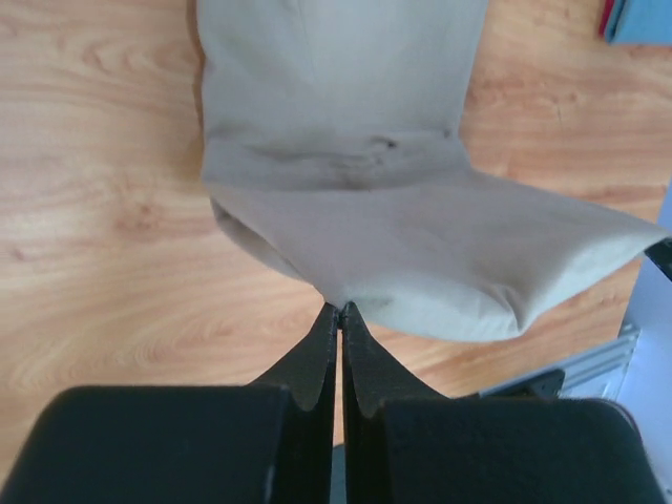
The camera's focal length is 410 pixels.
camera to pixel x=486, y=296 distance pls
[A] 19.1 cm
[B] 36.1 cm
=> A
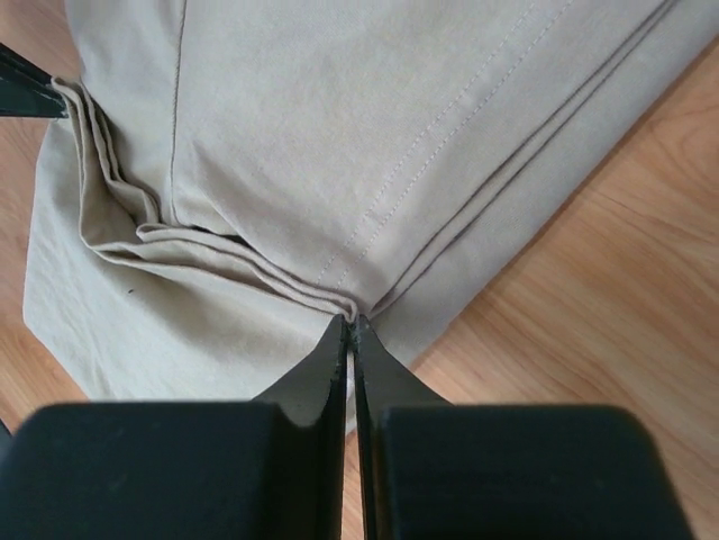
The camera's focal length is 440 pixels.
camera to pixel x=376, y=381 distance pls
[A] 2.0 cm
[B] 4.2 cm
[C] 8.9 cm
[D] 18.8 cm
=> C
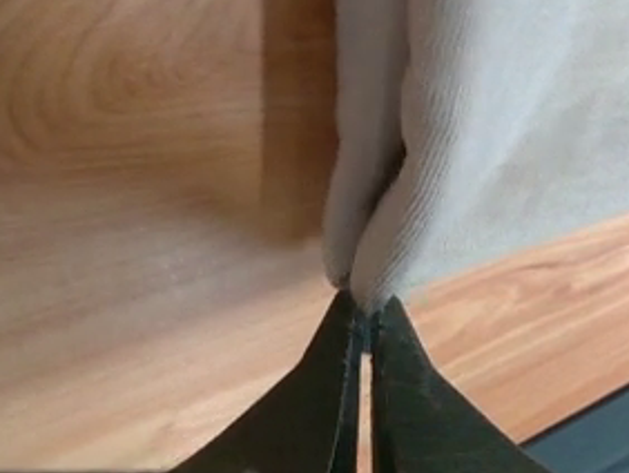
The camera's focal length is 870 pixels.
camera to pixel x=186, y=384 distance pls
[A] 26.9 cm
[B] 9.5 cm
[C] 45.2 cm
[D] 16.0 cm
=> D
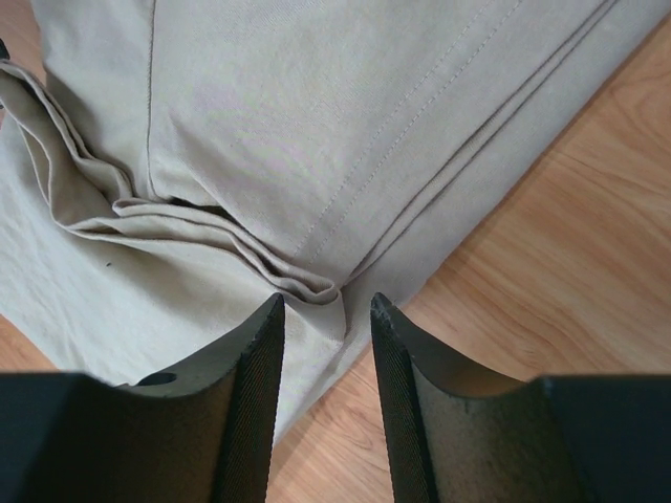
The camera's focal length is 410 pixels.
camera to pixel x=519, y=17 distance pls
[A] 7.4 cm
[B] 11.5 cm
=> B
